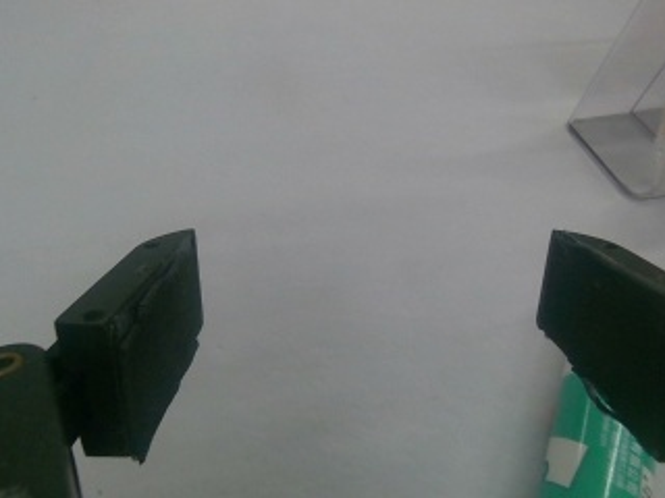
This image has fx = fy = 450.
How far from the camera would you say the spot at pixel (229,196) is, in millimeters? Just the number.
194
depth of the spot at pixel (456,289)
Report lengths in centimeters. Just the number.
17
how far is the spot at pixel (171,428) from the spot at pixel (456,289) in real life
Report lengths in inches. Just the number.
4
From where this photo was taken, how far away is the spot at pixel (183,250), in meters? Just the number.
0.09
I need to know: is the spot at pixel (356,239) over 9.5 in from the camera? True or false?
false
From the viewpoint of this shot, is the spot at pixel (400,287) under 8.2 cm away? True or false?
false
